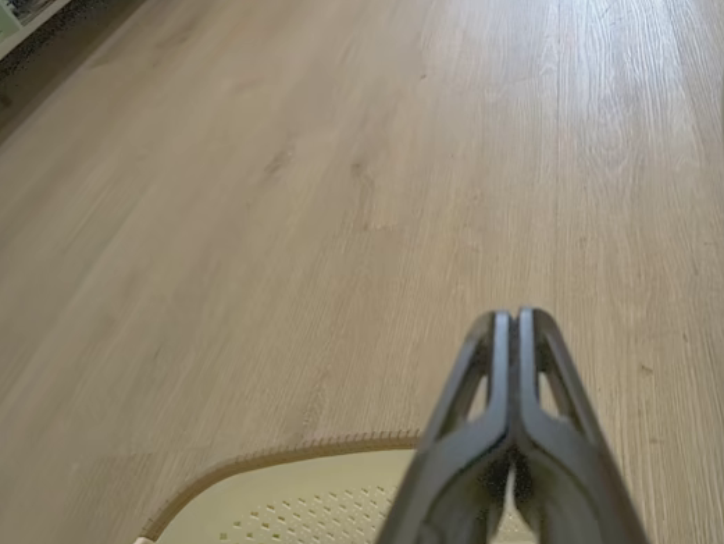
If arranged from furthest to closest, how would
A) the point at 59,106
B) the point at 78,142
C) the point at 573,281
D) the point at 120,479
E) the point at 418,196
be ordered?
the point at 59,106 > the point at 78,142 > the point at 418,196 > the point at 120,479 > the point at 573,281

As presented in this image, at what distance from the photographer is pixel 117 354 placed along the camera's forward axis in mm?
972

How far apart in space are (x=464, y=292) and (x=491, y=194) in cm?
16.6

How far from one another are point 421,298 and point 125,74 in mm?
1331

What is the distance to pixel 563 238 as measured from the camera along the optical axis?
75.1 cm

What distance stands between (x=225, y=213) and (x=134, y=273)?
15.3 centimetres

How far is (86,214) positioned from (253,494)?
93.4cm

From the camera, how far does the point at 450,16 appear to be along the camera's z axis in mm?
1313

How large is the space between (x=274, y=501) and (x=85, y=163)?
115.9 centimetres

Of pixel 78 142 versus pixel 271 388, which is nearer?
pixel 271 388

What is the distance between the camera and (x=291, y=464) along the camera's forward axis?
486 millimetres

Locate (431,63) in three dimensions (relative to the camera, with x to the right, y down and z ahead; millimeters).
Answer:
(120, -370, 1203)

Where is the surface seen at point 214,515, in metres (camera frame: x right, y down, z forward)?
(-0.098, 0.167, 0.520)

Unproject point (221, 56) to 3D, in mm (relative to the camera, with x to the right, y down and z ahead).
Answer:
(-319, -499, 1654)

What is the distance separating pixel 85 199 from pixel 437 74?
68.4cm

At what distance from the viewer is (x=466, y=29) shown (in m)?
1.24

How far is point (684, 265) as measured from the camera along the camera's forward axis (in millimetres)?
648

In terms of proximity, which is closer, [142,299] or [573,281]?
[573,281]

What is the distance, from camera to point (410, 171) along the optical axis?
98.2 centimetres

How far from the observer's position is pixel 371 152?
3.504ft

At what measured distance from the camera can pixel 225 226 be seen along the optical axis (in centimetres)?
109.2

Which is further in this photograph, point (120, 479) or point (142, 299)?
point (142, 299)

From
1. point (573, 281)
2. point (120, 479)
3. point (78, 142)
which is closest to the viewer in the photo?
point (573, 281)
